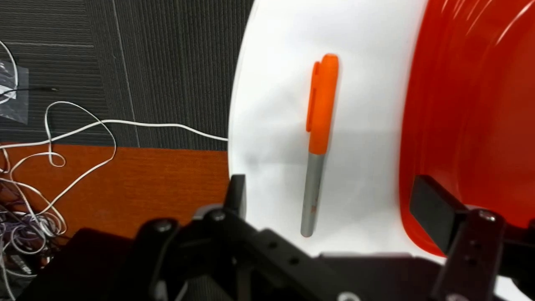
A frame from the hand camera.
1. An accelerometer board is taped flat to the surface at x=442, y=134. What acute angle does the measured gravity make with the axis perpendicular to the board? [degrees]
4 deg
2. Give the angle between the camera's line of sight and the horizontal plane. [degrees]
63 deg
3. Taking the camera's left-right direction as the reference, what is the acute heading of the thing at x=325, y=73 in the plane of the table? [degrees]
88 deg
